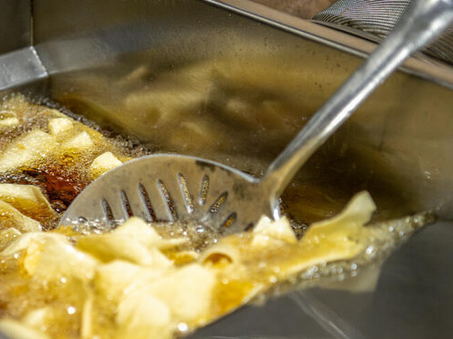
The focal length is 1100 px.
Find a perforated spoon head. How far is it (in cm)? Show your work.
Position in the image: (171, 194)
Edges: (79, 194), (262, 200)
Size in the image = √((262 − 79)² + (200 − 194)²) = 183 px
True size ≈ 11.8 cm
Depth = focal length × true size / size in the image = 1100 × 11.8 / 183 = 70.9 cm
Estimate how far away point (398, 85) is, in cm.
68.1
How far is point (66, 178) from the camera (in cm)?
79.6
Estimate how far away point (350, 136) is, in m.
0.718
